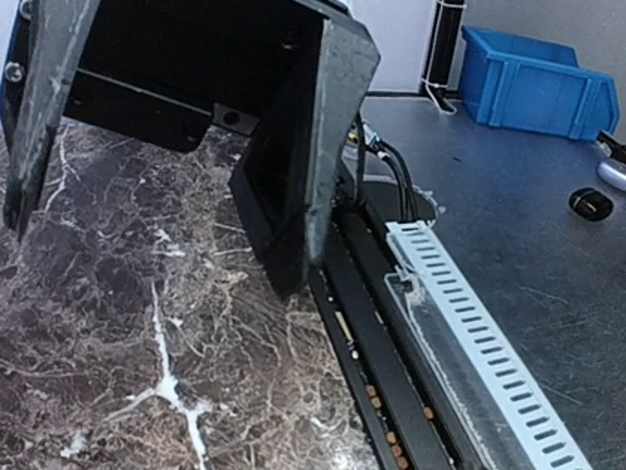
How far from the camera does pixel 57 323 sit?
32.9cm

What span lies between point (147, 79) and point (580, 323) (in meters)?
0.368

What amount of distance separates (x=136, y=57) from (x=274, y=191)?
0.200 ft

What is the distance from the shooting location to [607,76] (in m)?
0.636

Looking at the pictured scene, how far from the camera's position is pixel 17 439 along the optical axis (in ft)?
0.825

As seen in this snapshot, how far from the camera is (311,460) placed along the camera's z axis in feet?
0.885

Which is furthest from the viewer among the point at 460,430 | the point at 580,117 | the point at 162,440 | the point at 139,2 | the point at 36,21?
the point at 580,117

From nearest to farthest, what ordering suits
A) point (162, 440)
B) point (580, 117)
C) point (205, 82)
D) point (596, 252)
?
point (205, 82) < point (162, 440) < point (596, 252) < point (580, 117)

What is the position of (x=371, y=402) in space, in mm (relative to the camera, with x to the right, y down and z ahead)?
(36, 104, 307)

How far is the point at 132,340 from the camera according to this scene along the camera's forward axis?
0.327 meters

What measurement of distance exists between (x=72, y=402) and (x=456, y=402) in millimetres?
239

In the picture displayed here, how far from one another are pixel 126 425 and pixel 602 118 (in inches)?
28.96

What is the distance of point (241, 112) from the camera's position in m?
0.172

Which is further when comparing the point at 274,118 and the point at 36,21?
the point at 274,118

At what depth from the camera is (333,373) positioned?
1.060ft

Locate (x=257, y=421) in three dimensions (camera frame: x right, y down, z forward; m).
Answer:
(-0.033, 0.110, 0.288)

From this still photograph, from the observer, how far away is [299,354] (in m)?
0.335

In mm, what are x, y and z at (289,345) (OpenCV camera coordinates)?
(-16, 74, 340)

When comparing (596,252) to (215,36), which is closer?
(215,36)

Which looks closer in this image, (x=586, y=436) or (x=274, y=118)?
(x=274, y=118)

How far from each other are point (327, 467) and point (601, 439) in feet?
0.592

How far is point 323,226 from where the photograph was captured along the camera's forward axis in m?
0.116

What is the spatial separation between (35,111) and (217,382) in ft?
0.819
